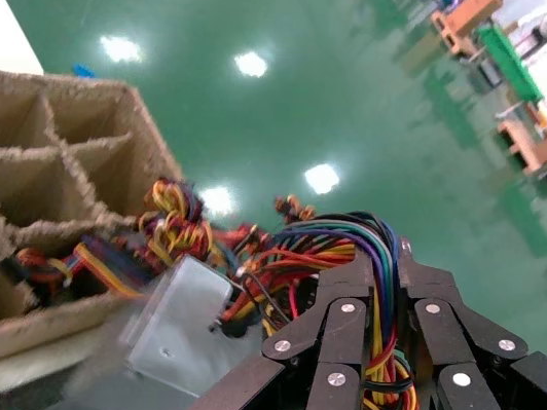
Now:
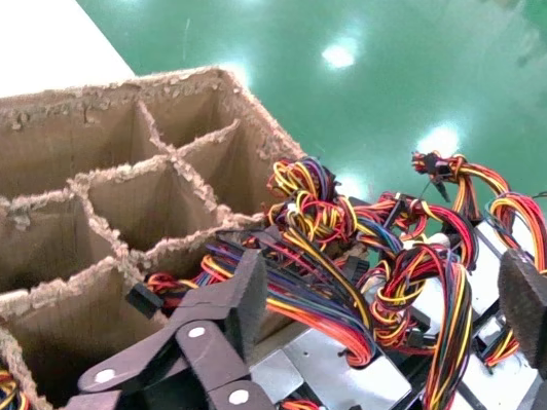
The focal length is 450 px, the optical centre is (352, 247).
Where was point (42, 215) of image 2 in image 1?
out of view
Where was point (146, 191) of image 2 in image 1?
[29, 176]
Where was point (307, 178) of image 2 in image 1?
[180, 200]
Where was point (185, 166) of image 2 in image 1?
[73, 163]
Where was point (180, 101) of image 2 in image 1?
[80, 102]
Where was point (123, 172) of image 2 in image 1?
[13, 155]
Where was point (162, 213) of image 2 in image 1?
[40, 197]
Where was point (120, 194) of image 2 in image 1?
[4, 173]
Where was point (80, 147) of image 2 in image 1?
out of view
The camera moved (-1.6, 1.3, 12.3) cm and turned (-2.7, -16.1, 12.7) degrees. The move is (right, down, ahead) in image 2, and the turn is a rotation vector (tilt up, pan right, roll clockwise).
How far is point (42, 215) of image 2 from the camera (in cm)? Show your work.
In image 1: out of view, so can't triangulate
Estimated depth ≈ 34.9 cm
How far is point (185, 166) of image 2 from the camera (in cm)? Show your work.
In image 1: (73, 163)
Lens distortion: small
Corrected for the turn = (73, 163) rotated by (2.7, 16.1, -12.7) degrees = (212, 196)
Disparity in y = 196 − 166 = 30 px
Pixels from centre = 196 − 247 = -51 px
Depth = (focal length × move down − pixels from centre × move ahead) / disparity = (450 × 1.3 − (-51) × 12.3) / 30 = (585 − (-627.3)) / 30 = 1212.3 / 30 = 40.4 cm
